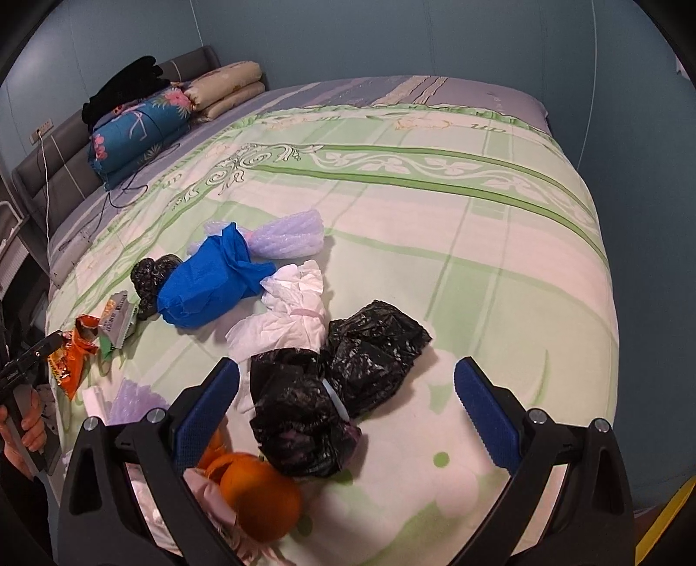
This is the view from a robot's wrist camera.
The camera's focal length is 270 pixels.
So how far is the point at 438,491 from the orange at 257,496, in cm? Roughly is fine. 9 cm
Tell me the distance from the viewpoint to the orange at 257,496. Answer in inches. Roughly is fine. 4 in
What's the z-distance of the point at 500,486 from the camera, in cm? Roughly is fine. 10 cm
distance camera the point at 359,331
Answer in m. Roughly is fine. 0.16 m
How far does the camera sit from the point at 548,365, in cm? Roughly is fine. 13 cm
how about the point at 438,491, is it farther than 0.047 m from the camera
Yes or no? Yes
